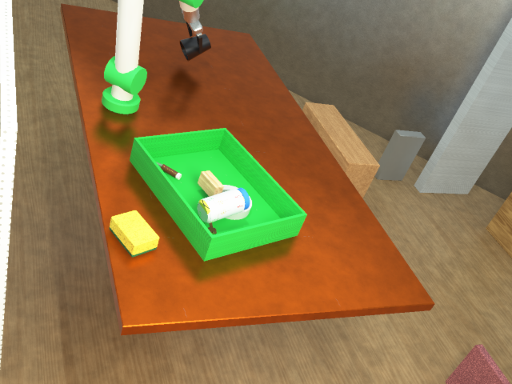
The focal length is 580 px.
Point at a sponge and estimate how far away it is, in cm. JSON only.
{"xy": [134, 233], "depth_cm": 129.8}
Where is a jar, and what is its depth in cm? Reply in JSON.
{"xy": [223, 205], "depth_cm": 141.4}
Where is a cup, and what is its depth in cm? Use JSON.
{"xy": [193, 46], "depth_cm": 206.0}
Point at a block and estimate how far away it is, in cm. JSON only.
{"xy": [210, 183], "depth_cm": 149.4}
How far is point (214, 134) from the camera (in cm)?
168.7
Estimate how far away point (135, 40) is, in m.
1.606
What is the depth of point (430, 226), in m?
3.383
